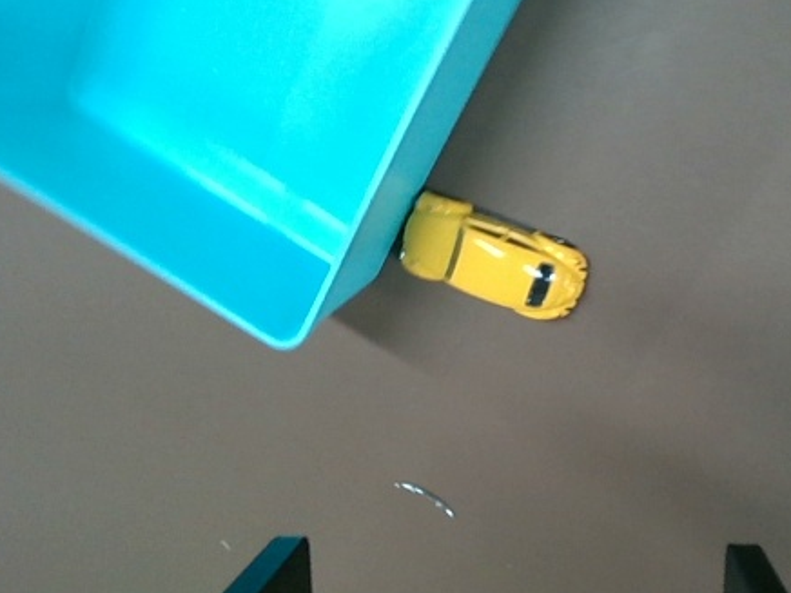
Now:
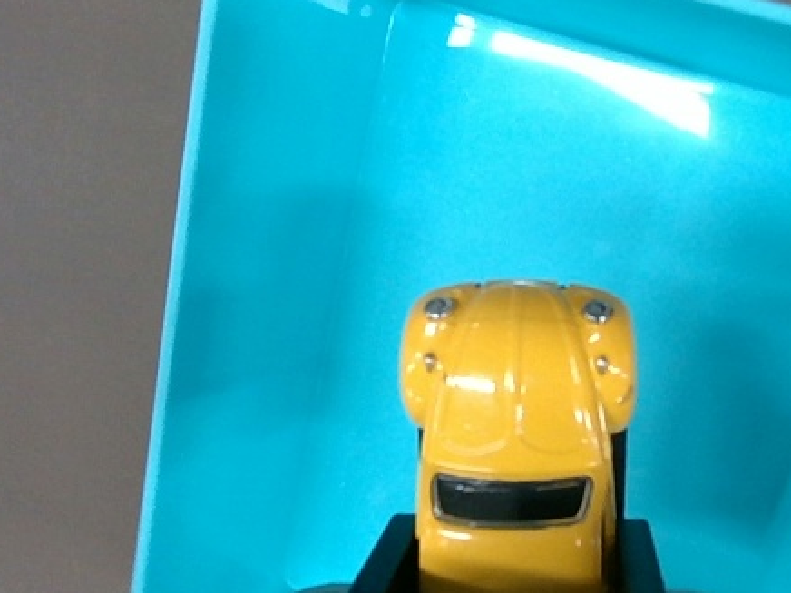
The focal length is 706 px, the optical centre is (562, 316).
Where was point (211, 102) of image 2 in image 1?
out of view
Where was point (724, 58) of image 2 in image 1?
out of view
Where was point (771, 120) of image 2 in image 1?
out of view
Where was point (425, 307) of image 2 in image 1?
moved
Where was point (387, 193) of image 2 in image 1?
out of view
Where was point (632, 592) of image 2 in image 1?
on the gripper
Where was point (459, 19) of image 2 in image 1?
out of view
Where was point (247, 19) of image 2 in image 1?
out of view
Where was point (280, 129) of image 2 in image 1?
out of view
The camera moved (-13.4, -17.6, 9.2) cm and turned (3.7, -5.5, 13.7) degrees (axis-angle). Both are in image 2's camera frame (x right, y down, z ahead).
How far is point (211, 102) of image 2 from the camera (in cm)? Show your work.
Same point in image 1: out of view, so can't triangulate
Depth by eye ≈ 22.0 cm
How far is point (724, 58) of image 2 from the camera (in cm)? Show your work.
Same point in image 1: out of view, so can't triangulate
Depth by eye ≈ 24.7 cm
